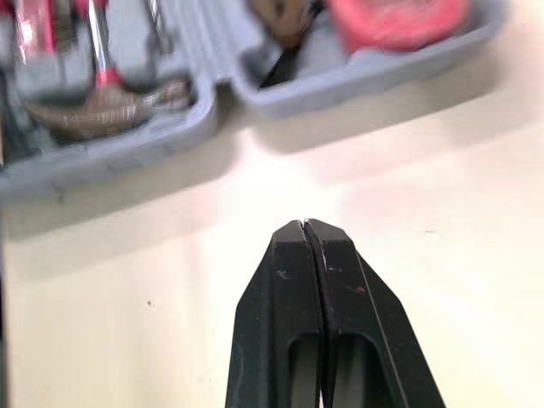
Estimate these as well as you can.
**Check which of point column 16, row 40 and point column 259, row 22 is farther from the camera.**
point column 16, row 40

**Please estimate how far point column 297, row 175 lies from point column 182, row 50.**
7.5 centimeters

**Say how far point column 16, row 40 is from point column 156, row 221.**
13.3 centimeters

